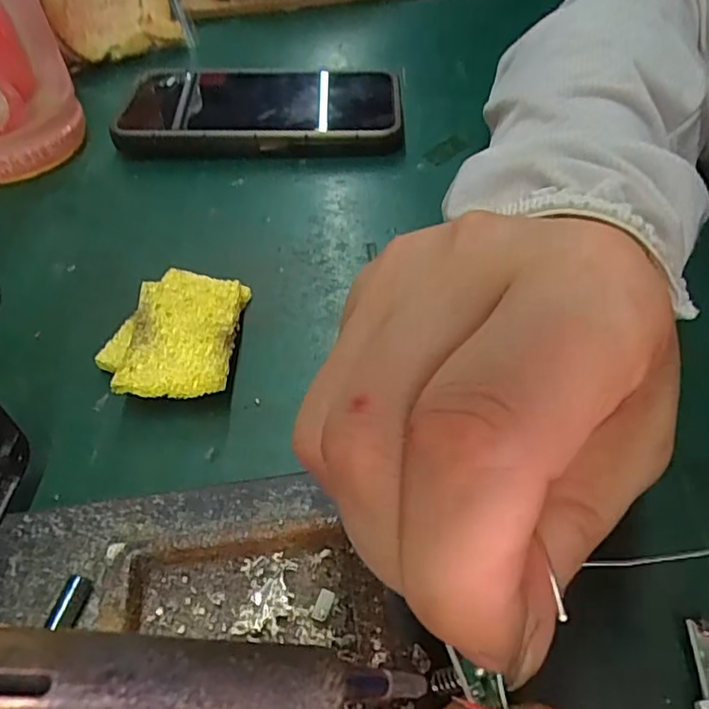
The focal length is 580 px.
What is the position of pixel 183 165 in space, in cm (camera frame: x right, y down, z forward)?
(-9.1, -10.1, 31.2)

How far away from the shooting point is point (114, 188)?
0.303 meters

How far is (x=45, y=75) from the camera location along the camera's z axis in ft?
0.960

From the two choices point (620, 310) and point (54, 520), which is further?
point (54, 520)

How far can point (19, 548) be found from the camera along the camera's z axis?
0.551 ft

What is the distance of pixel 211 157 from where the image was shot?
0.312m

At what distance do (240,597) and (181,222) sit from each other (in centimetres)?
18.3

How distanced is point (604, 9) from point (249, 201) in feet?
0.567

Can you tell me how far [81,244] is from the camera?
27.2 centimetres

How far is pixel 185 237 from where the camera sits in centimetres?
27.6

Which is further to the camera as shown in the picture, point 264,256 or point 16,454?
point 264,256

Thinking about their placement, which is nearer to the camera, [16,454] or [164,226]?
[16,454]

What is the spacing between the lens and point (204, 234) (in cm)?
27.8

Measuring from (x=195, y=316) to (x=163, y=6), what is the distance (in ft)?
0.924

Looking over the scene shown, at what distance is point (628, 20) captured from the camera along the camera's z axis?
0.750ft

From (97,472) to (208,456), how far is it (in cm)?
3.7

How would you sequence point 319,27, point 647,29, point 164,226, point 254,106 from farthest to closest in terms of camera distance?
point 319,27 > point 254,106 > point 164,226 > point 647,29

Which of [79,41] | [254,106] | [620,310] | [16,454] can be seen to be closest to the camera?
[620,310]

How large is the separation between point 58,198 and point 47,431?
5.87 inches

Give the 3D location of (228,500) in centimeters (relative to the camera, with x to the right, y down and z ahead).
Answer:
(-3.8, 4.4, 17.6)

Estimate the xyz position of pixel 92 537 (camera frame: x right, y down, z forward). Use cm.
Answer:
(-7.6, 5.3, 16.9)

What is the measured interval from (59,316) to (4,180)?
0.360 ft

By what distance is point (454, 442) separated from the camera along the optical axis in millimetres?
79
